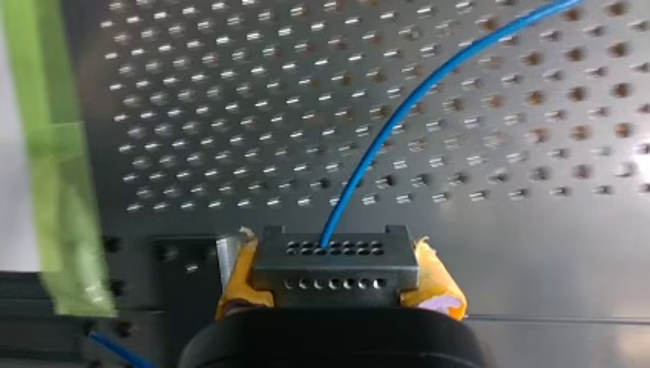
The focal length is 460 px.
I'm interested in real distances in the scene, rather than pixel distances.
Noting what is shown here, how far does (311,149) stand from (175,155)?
0.09 meters

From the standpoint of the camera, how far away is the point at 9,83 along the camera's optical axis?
0.32 m

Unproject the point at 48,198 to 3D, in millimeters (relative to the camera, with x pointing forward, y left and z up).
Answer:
(324, 195, -1)

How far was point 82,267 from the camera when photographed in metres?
0.32

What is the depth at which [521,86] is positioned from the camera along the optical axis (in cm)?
24.1

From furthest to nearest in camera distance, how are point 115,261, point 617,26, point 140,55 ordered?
point 115,261 → point 140,55 → point 617,26

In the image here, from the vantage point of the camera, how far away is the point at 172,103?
29.2 cm

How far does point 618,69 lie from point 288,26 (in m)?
0.17

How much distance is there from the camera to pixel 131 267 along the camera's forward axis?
31.5 centimetres

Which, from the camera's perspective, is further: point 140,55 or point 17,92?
point 17,92

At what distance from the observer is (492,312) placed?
258mm

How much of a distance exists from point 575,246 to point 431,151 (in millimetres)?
90

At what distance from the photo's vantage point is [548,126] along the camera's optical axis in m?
0.24

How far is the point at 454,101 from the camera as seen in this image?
250 millimetres

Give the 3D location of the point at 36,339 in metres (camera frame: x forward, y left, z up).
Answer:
(0.353, 0.222, -0.109)

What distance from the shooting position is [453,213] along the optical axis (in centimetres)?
25.7

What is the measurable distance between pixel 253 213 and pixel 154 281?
8.8cm

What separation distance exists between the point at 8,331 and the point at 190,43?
270 mm

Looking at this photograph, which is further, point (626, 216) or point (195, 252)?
point (195, 252)

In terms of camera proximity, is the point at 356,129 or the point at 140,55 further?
the point at 140,55

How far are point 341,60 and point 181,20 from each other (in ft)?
0.34

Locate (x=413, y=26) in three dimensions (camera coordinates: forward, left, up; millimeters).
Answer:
(251, -47, 92)

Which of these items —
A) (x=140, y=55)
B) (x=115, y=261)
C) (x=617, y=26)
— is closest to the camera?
(x=617, y=26)
